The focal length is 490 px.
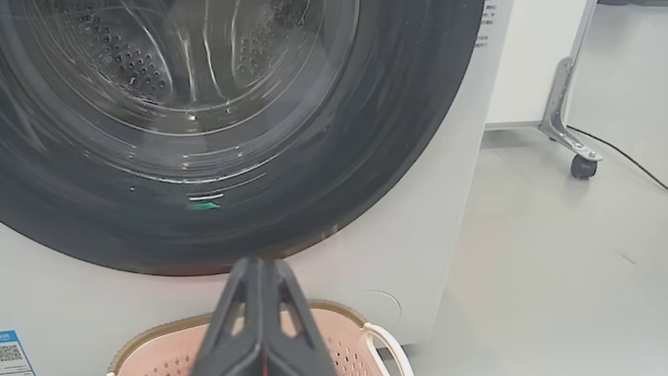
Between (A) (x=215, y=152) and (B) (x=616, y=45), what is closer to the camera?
(A) (x=215, y=152)

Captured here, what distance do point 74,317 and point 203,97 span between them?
254 mm

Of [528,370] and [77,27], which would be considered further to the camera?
[528,370]

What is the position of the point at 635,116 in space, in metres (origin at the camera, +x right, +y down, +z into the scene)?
(0.778, -0.187, 1.399)

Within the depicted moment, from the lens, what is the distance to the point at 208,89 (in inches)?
16.60

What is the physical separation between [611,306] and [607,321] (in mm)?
39

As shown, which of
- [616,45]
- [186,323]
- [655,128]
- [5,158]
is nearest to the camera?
[5,158]

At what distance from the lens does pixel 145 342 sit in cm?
44.2

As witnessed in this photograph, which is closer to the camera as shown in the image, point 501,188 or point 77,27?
point 77,27

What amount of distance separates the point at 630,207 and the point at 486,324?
48.5 centimetres

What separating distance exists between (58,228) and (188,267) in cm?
11.3

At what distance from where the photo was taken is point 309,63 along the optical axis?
41.3 cm

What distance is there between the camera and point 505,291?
2.464 ft

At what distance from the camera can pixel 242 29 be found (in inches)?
15.87

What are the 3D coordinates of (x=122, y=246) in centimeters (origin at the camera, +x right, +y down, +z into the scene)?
(-17.5, 5.0, 38.7)

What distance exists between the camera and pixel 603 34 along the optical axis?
7.279 feet

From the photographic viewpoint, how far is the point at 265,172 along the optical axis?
0.406 m

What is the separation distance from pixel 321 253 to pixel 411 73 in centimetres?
19.7

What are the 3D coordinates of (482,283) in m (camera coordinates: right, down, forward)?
(0.213, 0.141, 0.762)

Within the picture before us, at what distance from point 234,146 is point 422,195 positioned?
0.184m

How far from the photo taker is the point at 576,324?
70.6cm

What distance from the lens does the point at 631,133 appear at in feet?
4.269

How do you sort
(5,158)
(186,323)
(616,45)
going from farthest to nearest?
1. (616,45)
2. (186,323)
3. (5,158)
